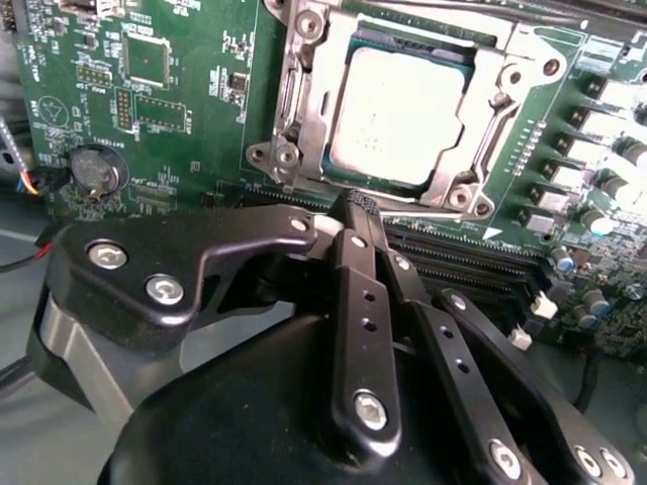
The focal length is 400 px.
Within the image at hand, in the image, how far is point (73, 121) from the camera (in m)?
0.162

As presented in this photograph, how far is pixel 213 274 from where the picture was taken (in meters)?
0.092

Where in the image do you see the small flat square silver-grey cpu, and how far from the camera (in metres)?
(400, 116), 0.140 metres

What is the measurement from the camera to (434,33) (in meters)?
0.126

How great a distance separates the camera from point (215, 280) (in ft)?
0.310

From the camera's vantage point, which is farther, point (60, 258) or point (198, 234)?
point (198, 234)

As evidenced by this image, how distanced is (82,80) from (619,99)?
0.193 metres

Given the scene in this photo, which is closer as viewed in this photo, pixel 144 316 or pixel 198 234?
pixel 144 316

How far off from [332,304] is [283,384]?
0.085 feet

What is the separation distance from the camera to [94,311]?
69mm

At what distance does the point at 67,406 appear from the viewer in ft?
0.441

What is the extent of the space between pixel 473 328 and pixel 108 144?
15.6 cm

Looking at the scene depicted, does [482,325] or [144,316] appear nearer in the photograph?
[144,316]

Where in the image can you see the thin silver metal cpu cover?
(314,112)

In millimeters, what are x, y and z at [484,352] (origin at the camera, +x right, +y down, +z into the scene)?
(42, 29, 103)

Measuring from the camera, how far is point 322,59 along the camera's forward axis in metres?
0.133

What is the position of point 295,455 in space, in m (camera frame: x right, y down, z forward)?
(-0.004, 0.033, 0.060)

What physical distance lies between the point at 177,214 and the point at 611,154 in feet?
0.504

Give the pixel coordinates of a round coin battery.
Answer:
[94,169]

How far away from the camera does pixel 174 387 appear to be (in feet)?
0.208
